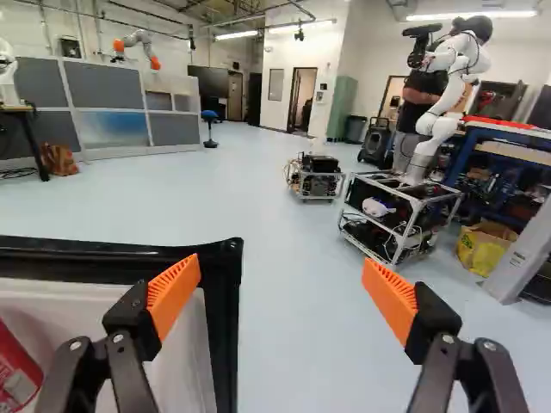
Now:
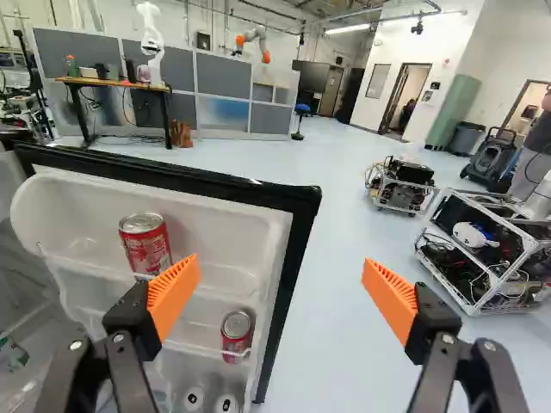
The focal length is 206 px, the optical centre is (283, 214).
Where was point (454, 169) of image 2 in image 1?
[352, 155]
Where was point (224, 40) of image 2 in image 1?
[99, 46]
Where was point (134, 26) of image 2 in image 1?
out of view
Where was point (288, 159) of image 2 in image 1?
[206, 169]
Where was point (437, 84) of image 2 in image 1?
[325, 85]
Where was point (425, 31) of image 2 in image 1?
[306, 38]
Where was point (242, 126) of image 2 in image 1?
[141, 140]
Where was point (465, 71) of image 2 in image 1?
[344, 73]
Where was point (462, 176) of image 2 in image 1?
[359, 160]
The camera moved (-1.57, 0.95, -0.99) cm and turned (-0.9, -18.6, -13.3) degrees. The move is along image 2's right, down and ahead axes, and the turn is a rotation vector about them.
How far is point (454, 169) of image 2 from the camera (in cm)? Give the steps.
Match in image 1: (352, 155)
Lens distortion: small
With the camera's turn undone = (352, 155) rotated by (0.9, 18.6, 13.3) degrees = (455, 169)
Shift in x = 455 − 454 = 1 px, too small to triangulate
Estimated depth ≈ 433.3 cm
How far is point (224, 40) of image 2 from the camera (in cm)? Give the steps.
Match in image 1: (99, 46)
Lens distortion: too large to triangulate
Estimated depth ≈ 675.8 cm
